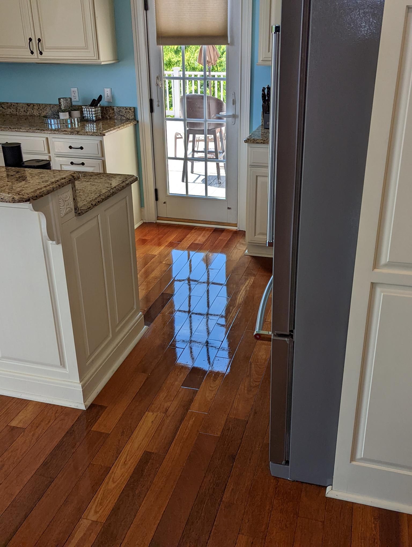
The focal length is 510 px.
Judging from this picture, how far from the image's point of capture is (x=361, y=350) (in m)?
1.68

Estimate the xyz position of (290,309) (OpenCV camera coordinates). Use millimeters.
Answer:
(292, 126, 1774)

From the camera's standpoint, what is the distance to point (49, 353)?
2.41m

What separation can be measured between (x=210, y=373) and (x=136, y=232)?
2.20 m

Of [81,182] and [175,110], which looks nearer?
[81,182]

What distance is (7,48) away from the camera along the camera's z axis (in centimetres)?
415

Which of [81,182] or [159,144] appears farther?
[159,144]

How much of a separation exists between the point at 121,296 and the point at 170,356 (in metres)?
0.43

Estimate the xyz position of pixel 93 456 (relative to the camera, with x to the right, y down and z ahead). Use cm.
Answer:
(-48, 78, 218)

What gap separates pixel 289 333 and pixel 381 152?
705 mm

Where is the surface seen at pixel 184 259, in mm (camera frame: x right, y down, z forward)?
(-169, -114, 4070)

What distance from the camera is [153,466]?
2123 millimetres

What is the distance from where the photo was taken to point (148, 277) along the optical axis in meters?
3.78

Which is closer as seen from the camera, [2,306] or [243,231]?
[2,306]

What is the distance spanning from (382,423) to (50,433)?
1.43 meters

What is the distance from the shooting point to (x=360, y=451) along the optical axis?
1845 millimetres

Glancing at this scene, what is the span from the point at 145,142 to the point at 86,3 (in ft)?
3.81

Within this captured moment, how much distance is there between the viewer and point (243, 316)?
324cm

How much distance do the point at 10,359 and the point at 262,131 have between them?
98.2 inches

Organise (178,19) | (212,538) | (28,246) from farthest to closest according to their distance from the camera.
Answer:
(178,19), (28,246), (212,538)

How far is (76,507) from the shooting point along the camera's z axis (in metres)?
1.94

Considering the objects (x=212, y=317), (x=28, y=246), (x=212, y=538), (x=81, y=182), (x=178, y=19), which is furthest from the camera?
(x=178, y=19)

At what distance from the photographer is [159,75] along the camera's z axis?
14.1ft
